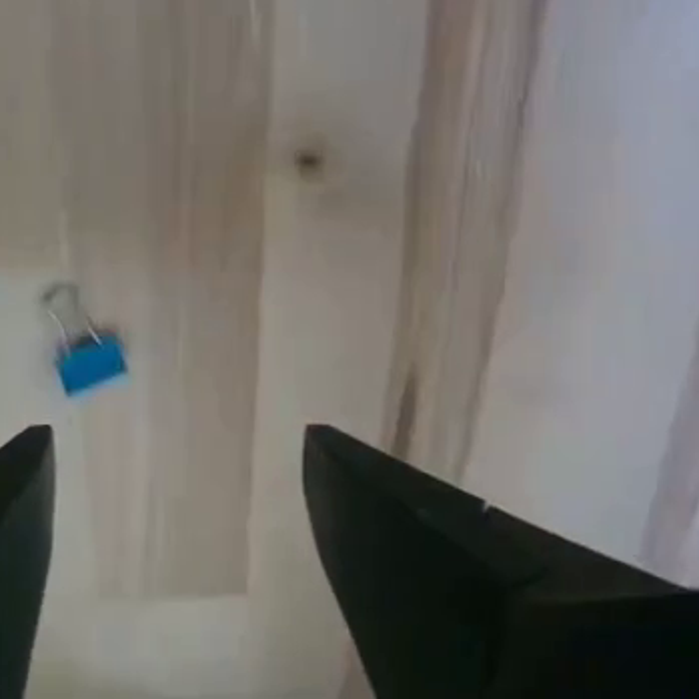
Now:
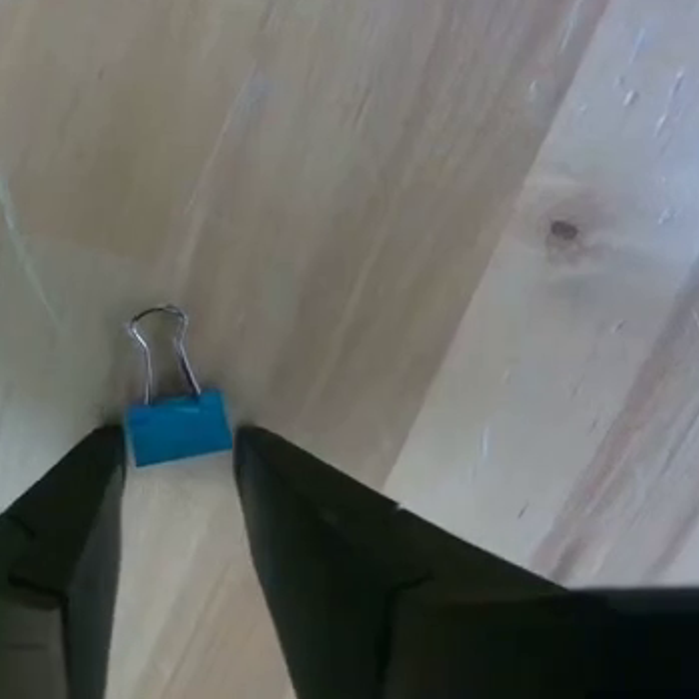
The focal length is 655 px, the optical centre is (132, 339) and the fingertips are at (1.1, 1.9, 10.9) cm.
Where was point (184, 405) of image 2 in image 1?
[93, 344]
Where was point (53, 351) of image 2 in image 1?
[4, 332]
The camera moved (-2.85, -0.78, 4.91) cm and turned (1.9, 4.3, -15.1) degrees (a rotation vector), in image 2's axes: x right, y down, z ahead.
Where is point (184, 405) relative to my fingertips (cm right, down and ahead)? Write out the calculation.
Match in image 1: (93, 344)
Lens distortion: small
With the camera's turn undone = (93, 344) rotated by (-1.9, -4.3, 15.1) degrees = (41, 349)
Shift in x = 41 - 184 = -143 px
Pixels from centre = 41 - 132 = -91 px
Depth = (focal length × move right - pixels from centre × move ahead) / shift = (655 × (-2.85) - (-91) × 4.91) / (-143) = (-1866.75 - (-446.81)) / (-143) = -1419.94 / (-143) = 9.9 cm
Right of the camera = (x - centre x) × depth / focal length = (184 - 132) × 9.9 / 655 = 0.8 cm
Down from the camera = (y - centre y) × depth / focal length = (405 - 339) × 9.9 / 655 = 1.0 cm
Offset = (right, down, depth) - fingertips = (0.8, 1.0, 9.9) - (1.1, 1.9, 10.9) = (-0.3, -0.9, -1.0) cm
Between the fingers? maybe
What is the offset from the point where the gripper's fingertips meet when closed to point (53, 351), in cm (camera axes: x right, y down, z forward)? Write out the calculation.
Match in image 1: (4, 332)
Lens distortion: small
With the camera's turn undone = (4, 332) rotated by (-1.9, -4.3, 15.1) degrees = (-44, 313)
Shift in x = -44 - 53 = -97 px
Pixels from centre = -44 - 132 = -176 px
Depth = (focal length × move right - pixels from centre × move ahead) / shift = (655 × (-2.85) - (-176) × 4.91) / (-97) = (-1866.75 - (-864.16)) / (-97) = -1002.59 / (-97) = 10.3 cm
Right of the camera = (x - centre x) × depth / focal length = (53 - 132) × 10.3 / 655 = -1.2 cm
Down from the camera = (y - centre y) × depth / focal length = (351 - 339) × 10.3 / 655 = 0.2 cm
Offset = (right, down, depth) - fingertips = (-1.2, 0.2, 10.3) - (1.1, 1.9, 10.9) = (-2.3, -1.7, -0.6) cm
Between the fingers? maybe
